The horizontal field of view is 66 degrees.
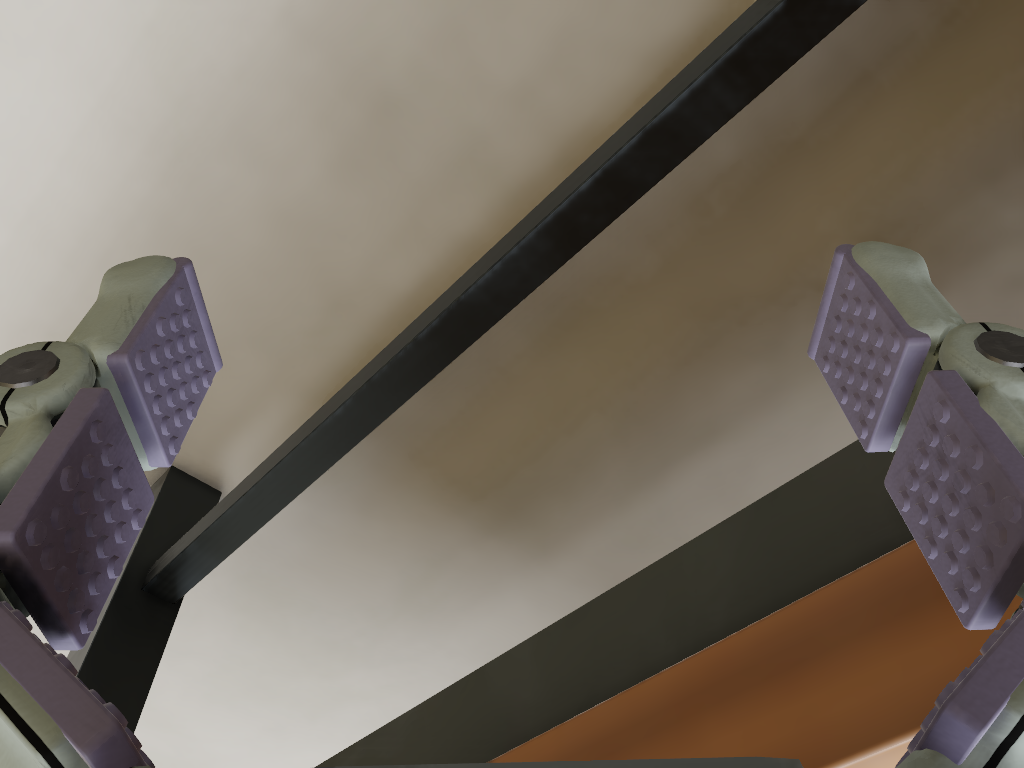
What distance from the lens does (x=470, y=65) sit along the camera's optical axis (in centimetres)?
87.0

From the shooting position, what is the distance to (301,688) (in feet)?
5.394

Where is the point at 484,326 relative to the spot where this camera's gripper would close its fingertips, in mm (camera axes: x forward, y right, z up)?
(680, -29, 45)

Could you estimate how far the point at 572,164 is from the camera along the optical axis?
0.943 meters

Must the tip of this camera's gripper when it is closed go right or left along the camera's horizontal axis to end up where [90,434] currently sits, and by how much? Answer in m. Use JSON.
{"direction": "left", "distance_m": 0.054}

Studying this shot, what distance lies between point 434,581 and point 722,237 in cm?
79.8

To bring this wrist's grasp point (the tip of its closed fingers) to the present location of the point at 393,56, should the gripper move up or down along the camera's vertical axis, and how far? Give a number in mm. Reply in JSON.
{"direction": "up", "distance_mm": 341}

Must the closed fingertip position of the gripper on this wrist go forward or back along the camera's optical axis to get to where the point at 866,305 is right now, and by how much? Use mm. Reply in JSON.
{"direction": "back", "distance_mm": 18}

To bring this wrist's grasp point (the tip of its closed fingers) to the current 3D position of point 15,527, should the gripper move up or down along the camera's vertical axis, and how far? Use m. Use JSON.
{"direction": "down", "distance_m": 0.030}

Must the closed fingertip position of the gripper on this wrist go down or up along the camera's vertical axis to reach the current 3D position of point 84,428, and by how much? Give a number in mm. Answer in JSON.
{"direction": "down", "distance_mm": 20}

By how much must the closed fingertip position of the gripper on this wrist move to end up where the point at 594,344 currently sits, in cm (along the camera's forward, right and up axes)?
(96.8, 11.4, 4.1)

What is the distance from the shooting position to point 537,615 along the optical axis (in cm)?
150.0

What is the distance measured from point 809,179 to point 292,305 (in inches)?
26.54

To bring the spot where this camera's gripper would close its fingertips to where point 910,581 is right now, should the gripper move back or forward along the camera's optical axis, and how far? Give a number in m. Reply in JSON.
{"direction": "forward", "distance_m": 0.079}

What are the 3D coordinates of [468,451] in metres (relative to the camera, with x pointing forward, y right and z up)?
(1.232, -0.067, -0.105)

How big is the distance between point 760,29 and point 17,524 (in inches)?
26.84

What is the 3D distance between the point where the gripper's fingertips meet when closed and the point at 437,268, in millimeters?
904

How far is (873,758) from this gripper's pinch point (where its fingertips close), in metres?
0.156

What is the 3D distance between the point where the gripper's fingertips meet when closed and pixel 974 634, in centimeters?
15.1

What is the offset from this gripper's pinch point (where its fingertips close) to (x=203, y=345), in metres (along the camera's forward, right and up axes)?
(-0.003, -0.053, -0.008)
